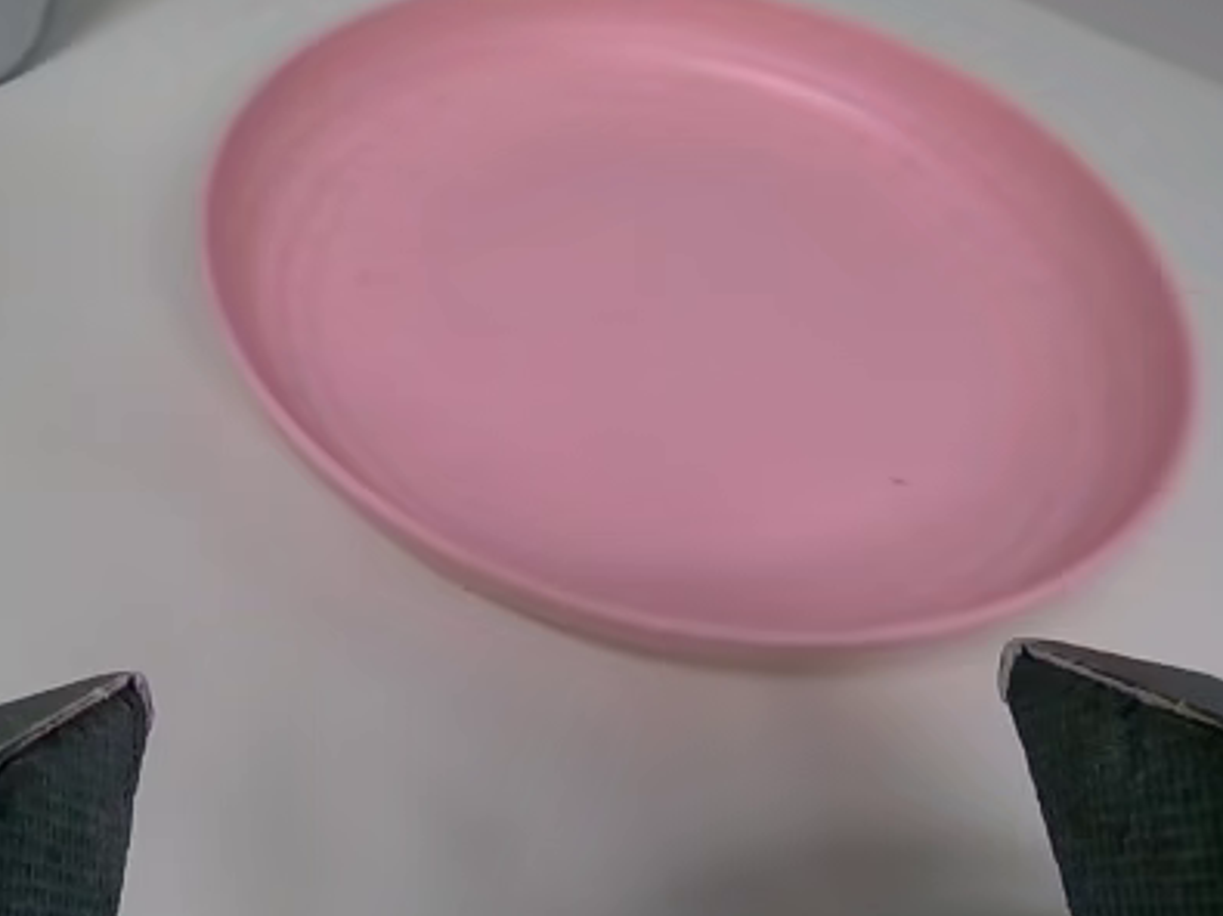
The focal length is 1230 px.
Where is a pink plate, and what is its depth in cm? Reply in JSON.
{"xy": [685, 307], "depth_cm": 27.4}
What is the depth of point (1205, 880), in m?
0.07
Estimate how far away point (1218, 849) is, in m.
0.07
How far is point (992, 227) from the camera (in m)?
0.29
